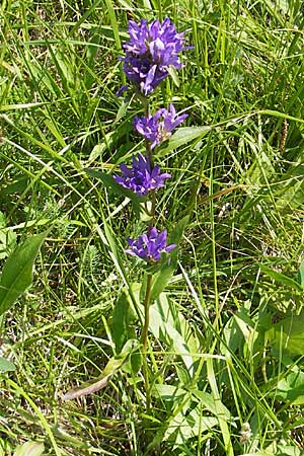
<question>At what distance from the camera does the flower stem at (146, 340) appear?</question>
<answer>Approx. 35.5in.</answer>
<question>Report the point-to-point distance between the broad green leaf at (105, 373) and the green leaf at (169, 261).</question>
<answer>Approx. 4.2in.</answer>
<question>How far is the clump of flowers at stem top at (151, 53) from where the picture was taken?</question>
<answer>Approx. 31.9in.</answer>
